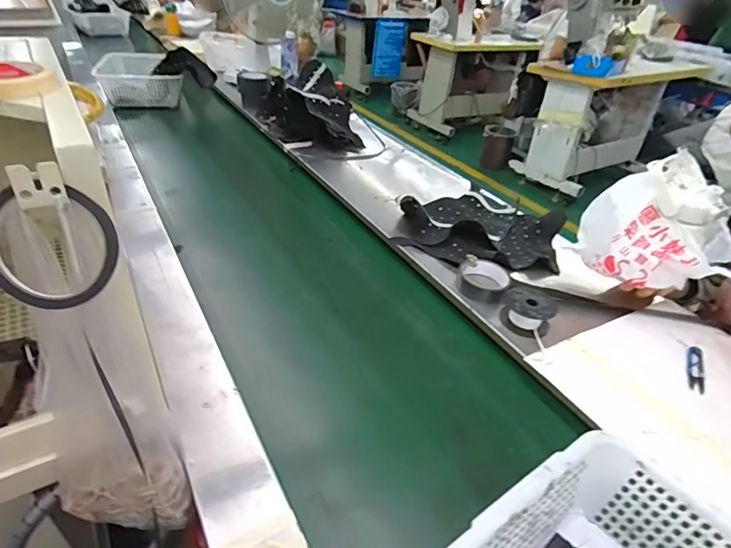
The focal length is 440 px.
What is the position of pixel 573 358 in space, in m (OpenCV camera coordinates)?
(0.323, 0.133, 0.694)

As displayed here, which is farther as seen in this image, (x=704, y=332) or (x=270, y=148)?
(x=270, y=148)

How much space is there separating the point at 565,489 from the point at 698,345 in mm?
442

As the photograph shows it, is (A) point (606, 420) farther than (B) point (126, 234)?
No

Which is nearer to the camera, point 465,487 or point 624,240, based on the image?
point 465,487

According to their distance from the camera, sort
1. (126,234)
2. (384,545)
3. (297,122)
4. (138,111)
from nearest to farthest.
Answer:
(384,545) → (126,234) → (297,122) → (138,111)

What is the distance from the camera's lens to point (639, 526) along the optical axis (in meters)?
0.477

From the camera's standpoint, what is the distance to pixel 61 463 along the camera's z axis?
446mm

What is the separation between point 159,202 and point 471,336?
0.762 metres

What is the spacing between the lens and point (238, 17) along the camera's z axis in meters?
1.843

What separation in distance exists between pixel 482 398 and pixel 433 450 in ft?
0.420

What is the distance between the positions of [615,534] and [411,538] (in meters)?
0.230

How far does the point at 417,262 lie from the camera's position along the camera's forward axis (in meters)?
0.890

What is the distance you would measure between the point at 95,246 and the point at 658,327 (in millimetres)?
852

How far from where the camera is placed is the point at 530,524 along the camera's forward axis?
44.9 cm

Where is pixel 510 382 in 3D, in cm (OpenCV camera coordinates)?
(23.4, 17.7, 71.5)

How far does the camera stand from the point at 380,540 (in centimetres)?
52.6

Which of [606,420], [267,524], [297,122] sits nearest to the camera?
[267,524]

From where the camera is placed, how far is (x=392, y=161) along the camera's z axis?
4.272 feet

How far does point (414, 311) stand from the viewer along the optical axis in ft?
2.594

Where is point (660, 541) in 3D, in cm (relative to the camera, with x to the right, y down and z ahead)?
(31.0, 28.2, 46.2)

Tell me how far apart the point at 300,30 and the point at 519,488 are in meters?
2.150

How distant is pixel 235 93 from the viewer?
5.418 ft
